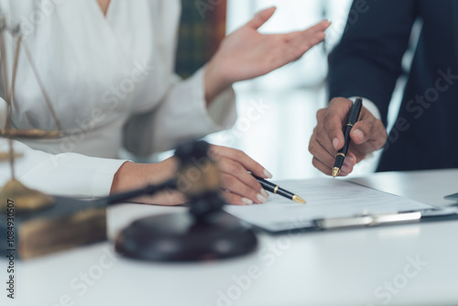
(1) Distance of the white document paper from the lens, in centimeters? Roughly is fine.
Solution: about 95 centimeters
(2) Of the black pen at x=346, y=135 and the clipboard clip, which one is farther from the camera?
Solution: the black pen
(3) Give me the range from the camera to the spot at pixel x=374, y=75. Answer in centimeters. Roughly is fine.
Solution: about 143 centimeters
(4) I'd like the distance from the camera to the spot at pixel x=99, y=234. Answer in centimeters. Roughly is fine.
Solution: about 83 centimeters
